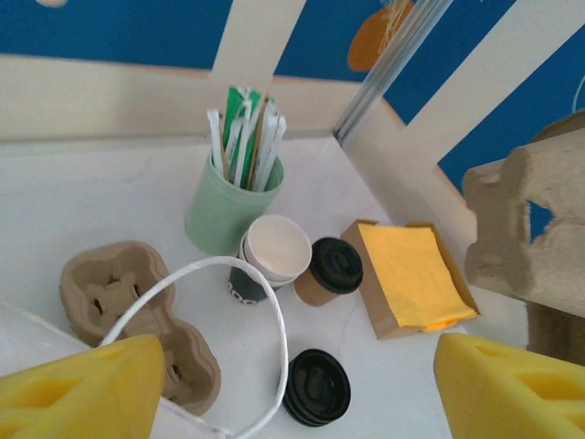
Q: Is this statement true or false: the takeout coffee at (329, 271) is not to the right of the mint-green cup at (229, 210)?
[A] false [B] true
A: A
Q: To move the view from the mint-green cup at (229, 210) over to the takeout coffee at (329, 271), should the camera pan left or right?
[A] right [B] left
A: A
